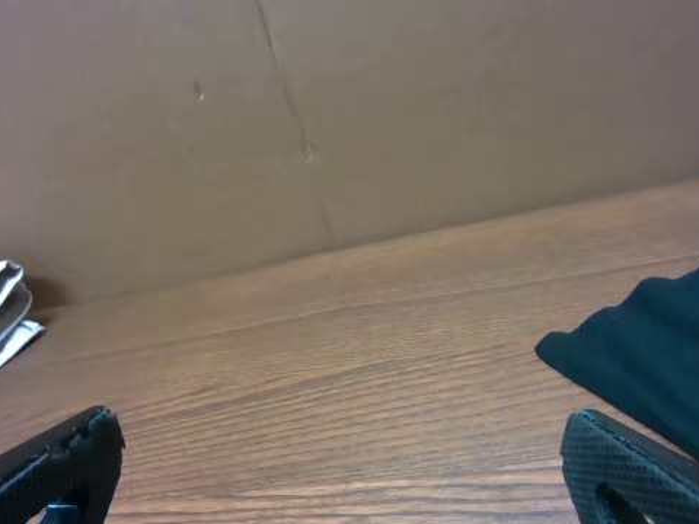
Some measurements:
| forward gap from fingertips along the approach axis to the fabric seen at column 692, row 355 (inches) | 7.7 |
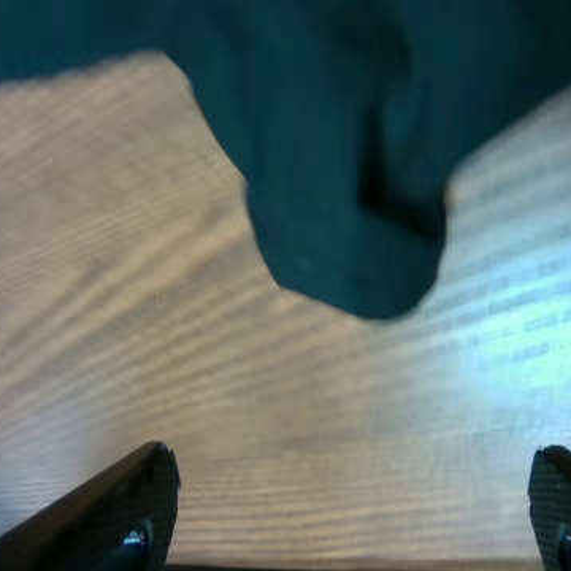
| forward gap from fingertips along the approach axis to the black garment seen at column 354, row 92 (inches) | 3.3 |
